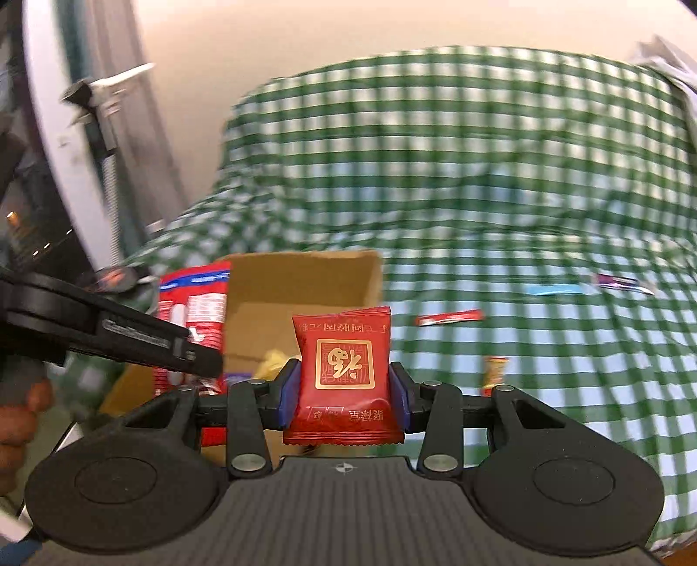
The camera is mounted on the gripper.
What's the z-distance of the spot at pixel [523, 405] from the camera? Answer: 78 millimetres, roughly.
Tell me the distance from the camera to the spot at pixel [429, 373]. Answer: Around 431 millimetres.
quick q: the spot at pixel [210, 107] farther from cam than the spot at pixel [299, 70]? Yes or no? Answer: Yes
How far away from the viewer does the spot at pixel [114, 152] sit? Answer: Roughly 685 millimetres from the viewpoint.
